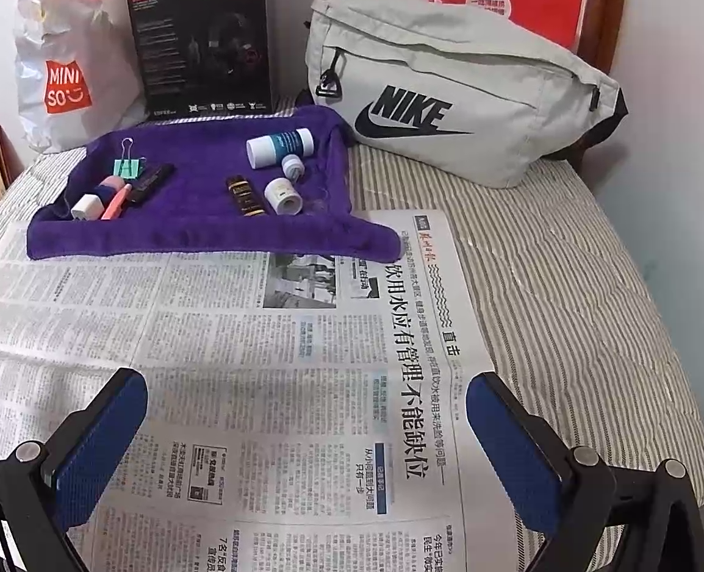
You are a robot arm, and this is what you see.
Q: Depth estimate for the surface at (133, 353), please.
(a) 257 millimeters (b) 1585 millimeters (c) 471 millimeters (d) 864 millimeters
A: (a)
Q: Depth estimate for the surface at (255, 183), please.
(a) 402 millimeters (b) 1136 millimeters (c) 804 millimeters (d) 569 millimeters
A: (a)
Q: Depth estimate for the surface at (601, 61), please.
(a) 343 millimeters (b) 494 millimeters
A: (b)
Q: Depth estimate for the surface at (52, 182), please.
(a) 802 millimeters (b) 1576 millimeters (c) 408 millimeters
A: (c)
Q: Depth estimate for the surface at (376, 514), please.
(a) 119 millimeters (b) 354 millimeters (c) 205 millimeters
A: (c)
